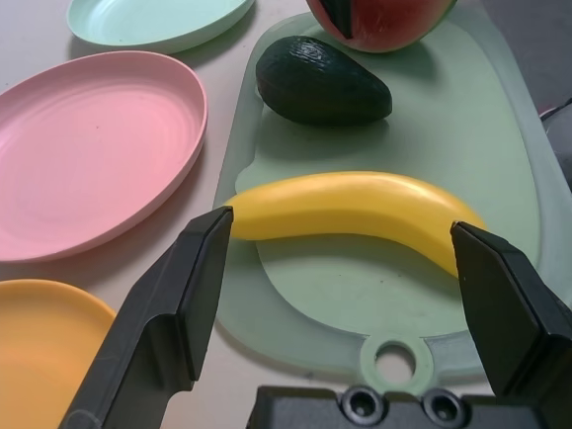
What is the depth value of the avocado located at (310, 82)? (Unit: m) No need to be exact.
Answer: about 0.24 m
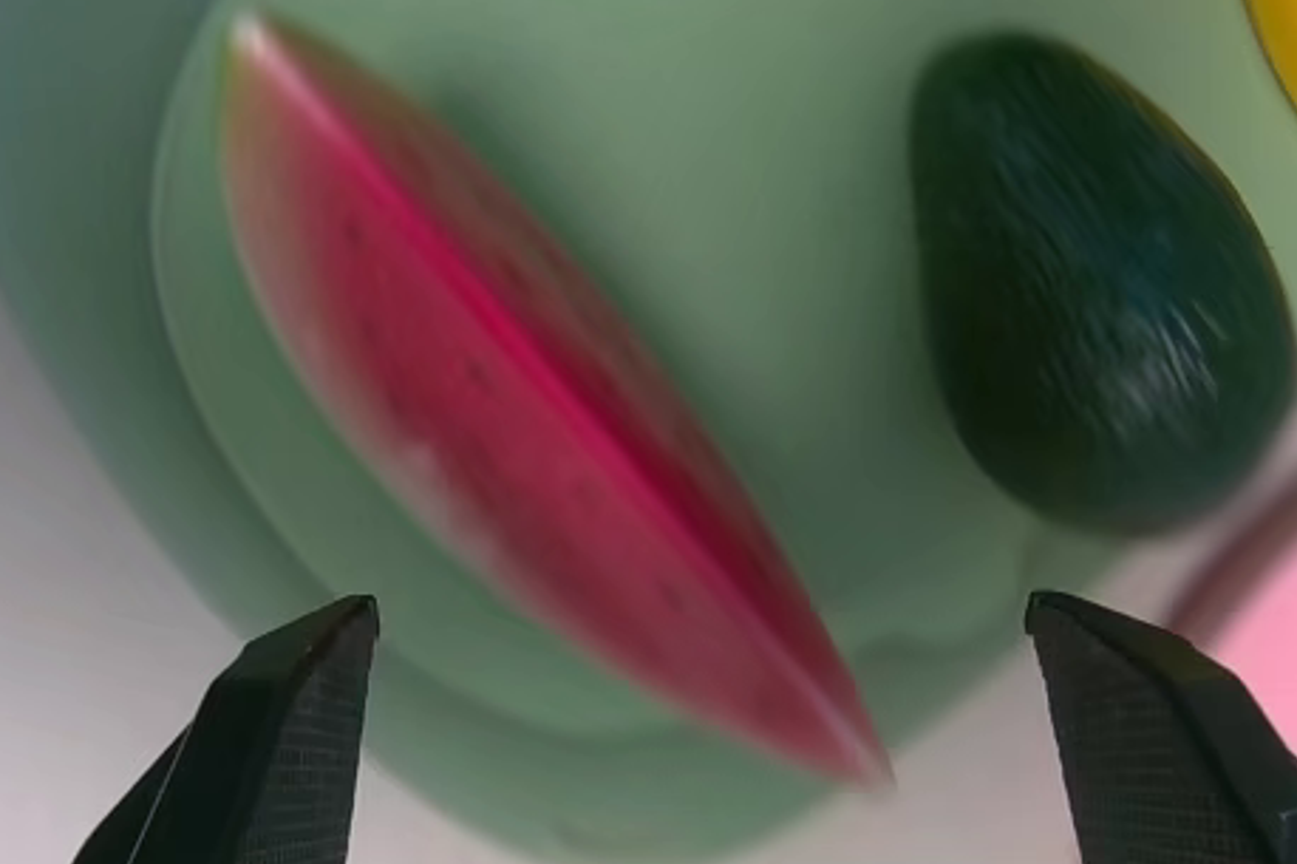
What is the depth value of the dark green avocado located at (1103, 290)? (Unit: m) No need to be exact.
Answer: about 0.18 m
